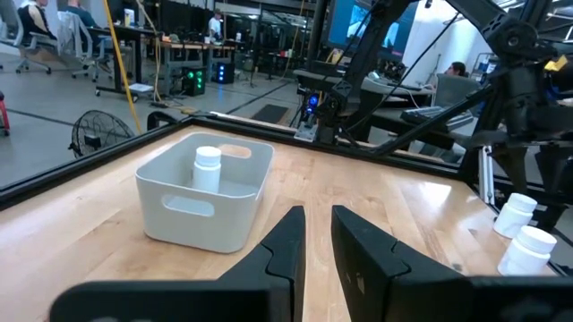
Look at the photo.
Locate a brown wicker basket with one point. I don't see any brown wicker basket in this image.
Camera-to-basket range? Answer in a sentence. The basket sits about 1.0 feet away.
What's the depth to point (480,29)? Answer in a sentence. It's roughly 1.6 feet from the lens.
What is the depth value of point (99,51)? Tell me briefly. About 12.6 feet from the camera.
